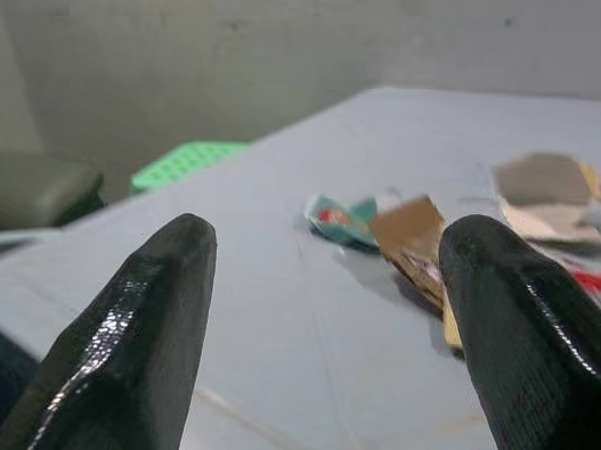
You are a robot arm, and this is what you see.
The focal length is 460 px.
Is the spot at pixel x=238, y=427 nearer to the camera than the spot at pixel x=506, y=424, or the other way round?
The spot at pixel x=506, y=424 is in front.
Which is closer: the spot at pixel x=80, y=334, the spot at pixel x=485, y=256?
The spot at pixel x=80, y=334 is in front.
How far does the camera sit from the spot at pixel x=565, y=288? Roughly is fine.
That's 7 cm.
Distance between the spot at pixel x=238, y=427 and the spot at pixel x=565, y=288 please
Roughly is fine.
19 cm or so.
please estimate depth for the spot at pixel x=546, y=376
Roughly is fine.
The spot at pixel x=546, y=376 sits about 6 cm away.
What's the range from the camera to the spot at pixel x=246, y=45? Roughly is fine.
It's about 101 cm away.
